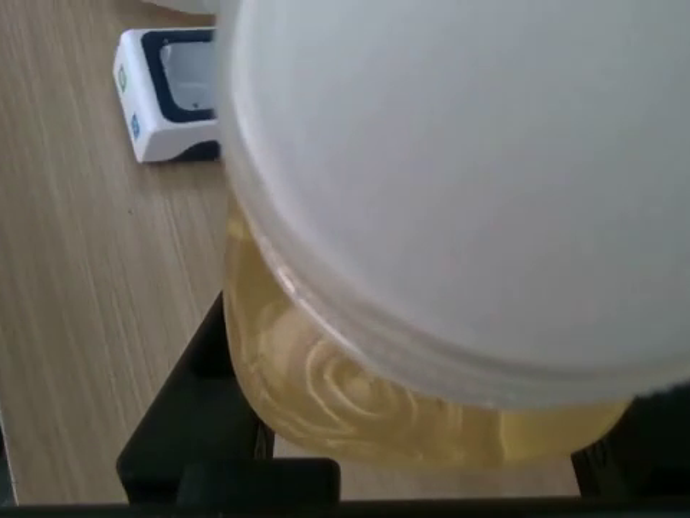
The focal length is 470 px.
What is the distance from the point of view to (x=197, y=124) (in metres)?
0.368

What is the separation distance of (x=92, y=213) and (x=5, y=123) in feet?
0.301

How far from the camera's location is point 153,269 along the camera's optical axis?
0.375 meters

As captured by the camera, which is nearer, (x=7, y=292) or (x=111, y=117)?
(x=7, y=292)

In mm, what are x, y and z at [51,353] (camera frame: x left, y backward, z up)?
(201, -327, -64)

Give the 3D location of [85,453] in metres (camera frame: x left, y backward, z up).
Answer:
(0.172, -0.317, -0.130)

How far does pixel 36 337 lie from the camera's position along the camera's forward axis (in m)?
0.326

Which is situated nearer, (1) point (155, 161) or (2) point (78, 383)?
(2) point (78, 383)

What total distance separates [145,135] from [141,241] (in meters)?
0.082

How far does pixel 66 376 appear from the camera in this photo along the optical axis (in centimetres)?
32.7

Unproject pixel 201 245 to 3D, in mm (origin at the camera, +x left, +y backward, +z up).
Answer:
(120, -399, 12)

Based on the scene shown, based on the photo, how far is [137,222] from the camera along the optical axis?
38.1cm

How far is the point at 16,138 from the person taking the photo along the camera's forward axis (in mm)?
360

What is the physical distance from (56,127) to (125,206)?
0.266ft

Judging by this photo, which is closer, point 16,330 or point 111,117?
point 16,330

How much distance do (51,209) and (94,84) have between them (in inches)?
4.70

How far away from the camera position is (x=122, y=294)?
35.9 cm

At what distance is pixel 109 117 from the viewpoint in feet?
1.306

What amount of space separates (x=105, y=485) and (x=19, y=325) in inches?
4.80

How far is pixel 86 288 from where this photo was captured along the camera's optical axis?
350 millimetres

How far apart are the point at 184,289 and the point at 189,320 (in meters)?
0.025
